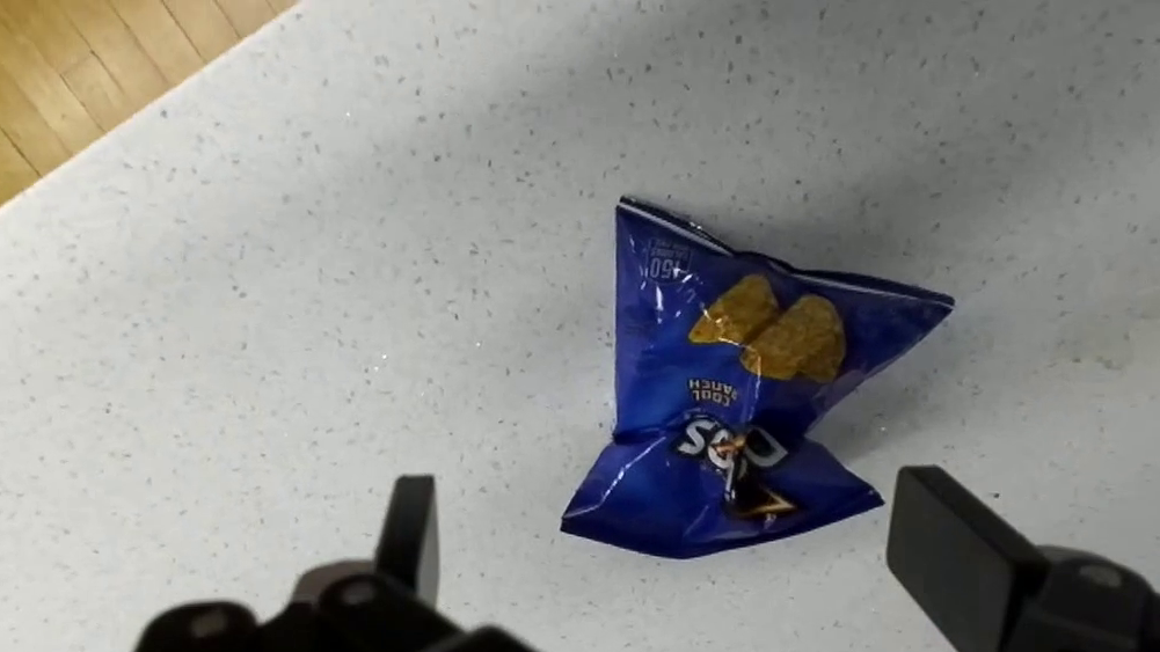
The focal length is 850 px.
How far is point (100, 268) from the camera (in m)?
0.35
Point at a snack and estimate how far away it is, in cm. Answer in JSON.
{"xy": [752, 337], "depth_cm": 31.2}
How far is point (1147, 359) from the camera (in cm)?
38.3
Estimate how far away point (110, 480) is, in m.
0.40
